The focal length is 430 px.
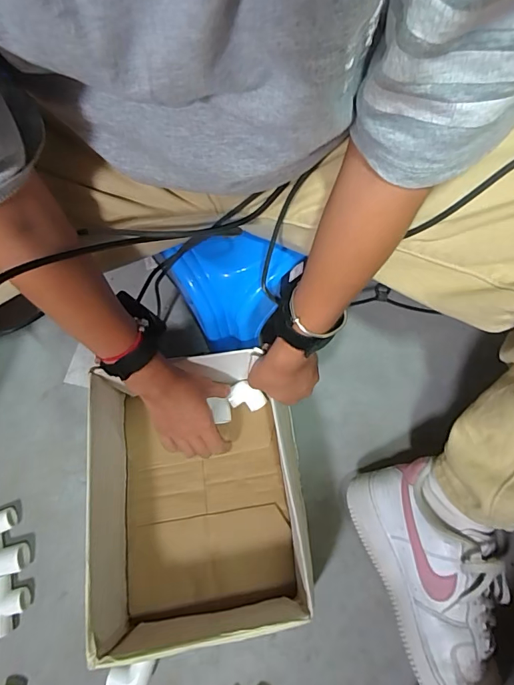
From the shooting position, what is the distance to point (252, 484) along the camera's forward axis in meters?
0.572

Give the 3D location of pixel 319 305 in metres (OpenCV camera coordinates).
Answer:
(0.052, -0.032, 0.357)

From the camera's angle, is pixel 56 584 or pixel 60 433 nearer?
pixel 56 584

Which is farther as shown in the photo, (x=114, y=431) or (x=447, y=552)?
(x=114, y=431)

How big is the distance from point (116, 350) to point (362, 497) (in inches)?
12.50

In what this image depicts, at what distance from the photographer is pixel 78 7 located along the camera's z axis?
0.163 metres

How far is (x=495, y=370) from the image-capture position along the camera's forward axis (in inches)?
23.48

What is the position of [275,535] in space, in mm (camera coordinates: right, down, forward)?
(23, 236, 546)

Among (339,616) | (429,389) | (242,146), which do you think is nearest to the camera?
(242,146)

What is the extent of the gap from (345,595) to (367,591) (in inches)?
1.06

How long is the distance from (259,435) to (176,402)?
0.150 m

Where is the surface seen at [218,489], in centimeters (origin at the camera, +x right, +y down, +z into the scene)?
(-5.0, 19.0, 57.4)

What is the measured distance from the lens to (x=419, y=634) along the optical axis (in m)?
0.441

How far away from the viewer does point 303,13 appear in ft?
0.523

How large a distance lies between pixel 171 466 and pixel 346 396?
25.7cm

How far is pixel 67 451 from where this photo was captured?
0.605 metres

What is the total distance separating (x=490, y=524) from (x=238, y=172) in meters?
0.385

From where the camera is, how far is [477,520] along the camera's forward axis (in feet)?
1.378

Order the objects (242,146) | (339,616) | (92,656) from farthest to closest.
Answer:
(339,616), (92,656), (242,146)

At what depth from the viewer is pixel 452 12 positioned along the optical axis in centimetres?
15.8

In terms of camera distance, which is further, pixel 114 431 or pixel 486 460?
pixel 114 431

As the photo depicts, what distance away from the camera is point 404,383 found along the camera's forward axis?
612 millimetres

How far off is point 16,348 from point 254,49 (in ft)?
2.028
